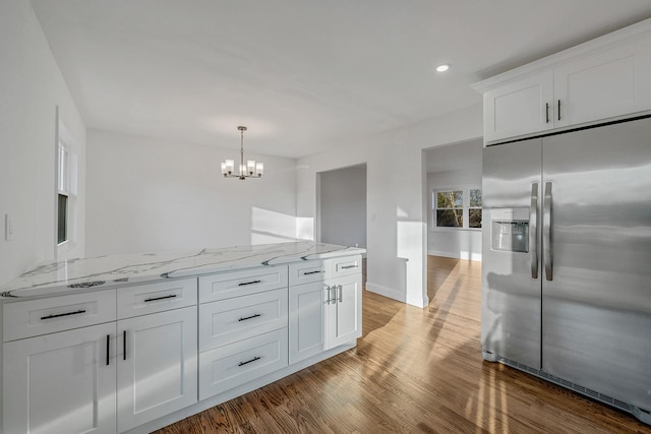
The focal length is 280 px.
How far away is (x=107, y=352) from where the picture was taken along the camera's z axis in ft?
4.74

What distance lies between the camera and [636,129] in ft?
5.74

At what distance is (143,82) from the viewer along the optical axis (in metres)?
2.76

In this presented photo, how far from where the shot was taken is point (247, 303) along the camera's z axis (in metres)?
1.94

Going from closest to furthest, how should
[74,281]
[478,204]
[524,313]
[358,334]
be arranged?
1. [74,281]
2. [524,313]
3. [358,334]
4. [478,204]

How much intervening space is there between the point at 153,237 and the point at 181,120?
210cm

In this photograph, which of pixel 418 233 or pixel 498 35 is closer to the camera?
pixel 498 35

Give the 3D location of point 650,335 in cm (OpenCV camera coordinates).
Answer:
(195, 72, 170)

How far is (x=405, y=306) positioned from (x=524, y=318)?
180 centimetres

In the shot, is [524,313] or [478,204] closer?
[524,313]

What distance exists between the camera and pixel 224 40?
2.09 m

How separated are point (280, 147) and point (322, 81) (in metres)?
2.85

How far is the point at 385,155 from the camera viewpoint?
440 centimetres

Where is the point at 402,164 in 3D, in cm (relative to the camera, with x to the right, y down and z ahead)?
(112, -77, 413)

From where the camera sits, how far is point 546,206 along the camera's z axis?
6.73 feet

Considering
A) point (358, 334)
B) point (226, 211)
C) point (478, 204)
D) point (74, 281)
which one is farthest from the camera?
point (478, 204)

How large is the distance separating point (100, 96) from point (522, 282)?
4497 mm

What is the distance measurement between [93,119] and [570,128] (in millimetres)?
5319

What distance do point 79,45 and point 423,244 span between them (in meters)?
4.02

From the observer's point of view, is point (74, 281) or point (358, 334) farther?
point (358, 334)

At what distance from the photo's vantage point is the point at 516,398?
1955mm

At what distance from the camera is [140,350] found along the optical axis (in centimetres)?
154

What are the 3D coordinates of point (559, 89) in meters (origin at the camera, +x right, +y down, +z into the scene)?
(1.74, -0.94, 2.10)
